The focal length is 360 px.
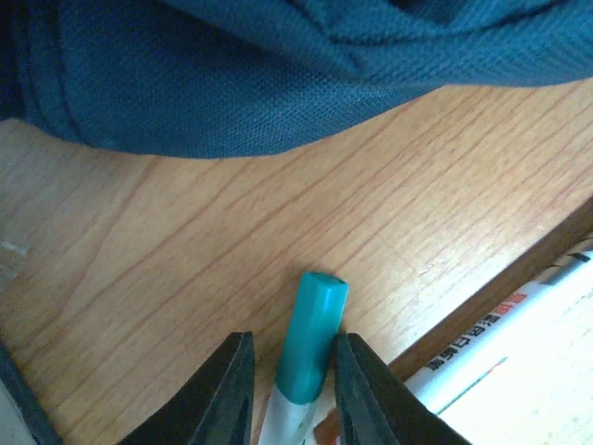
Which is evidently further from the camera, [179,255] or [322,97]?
[179,255]

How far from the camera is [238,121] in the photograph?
7.0cm

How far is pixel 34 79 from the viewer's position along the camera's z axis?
62 millimetres

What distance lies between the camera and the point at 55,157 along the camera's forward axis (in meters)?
0.096

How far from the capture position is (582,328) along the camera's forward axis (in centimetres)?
9.5

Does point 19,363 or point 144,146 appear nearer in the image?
point 144,146

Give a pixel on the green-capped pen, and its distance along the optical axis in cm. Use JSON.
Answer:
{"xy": [313, 316], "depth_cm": 8.9}

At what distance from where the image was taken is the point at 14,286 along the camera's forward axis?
99mm

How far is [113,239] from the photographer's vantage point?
0.097 m

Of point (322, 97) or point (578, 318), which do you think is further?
point (578, 318)

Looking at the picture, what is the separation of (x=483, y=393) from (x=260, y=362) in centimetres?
6.1

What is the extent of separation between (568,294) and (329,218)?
61mm

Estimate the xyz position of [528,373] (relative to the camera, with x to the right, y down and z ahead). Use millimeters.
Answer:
(63, 40, 96)

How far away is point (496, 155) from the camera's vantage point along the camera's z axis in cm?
9.3

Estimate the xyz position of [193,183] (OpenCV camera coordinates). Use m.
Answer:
(-0.026, -0.011, 0.096)

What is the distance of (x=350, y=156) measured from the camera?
0.094 metres

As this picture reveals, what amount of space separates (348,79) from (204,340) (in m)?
0.077

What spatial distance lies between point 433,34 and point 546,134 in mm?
66
